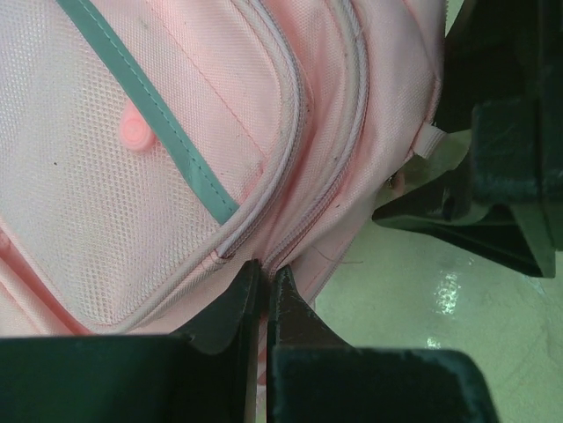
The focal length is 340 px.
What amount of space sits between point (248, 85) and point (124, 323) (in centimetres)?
10.5

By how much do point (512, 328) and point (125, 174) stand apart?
0.25 m

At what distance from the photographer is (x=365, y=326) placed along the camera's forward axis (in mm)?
244

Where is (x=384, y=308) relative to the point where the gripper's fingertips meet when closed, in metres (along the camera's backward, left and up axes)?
(-0.092, -0.077, -0.042)

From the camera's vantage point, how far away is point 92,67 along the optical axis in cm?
13.3

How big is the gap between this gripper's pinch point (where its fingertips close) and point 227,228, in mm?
39

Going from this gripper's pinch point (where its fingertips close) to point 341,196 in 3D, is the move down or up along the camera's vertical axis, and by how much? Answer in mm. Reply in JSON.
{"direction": "up", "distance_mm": 31}

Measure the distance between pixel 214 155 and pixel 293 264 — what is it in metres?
0.05

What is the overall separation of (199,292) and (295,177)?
0.193 ft

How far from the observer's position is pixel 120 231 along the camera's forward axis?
0.14 meters

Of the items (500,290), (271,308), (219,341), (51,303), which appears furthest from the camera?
(500,290)

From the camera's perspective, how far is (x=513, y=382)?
225 millimetres

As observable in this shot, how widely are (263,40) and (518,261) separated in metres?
0.13

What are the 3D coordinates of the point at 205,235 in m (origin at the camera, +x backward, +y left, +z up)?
(-0.125, 0.030, -0.008)

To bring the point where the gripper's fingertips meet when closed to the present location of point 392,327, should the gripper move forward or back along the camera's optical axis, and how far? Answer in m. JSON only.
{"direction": "forward", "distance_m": 0.092}

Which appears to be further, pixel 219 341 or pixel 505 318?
pixel 505 318

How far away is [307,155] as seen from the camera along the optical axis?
122 mm

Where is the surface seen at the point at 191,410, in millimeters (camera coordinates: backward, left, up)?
(-45, 13, -26)

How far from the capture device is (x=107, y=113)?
133 millimetres

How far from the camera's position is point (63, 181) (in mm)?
142

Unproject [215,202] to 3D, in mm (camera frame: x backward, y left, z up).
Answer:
(-122, 26, 4)

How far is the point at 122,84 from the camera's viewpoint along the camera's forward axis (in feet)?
0.42

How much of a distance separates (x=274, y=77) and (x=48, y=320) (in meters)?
0.15

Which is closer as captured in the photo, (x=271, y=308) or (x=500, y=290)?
(x=271, y=308)

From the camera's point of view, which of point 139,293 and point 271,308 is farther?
point 139,293

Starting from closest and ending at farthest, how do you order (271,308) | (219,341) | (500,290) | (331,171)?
(219,341) < (271,308) < (331,171) < (500,290)

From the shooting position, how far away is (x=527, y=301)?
0.22 m
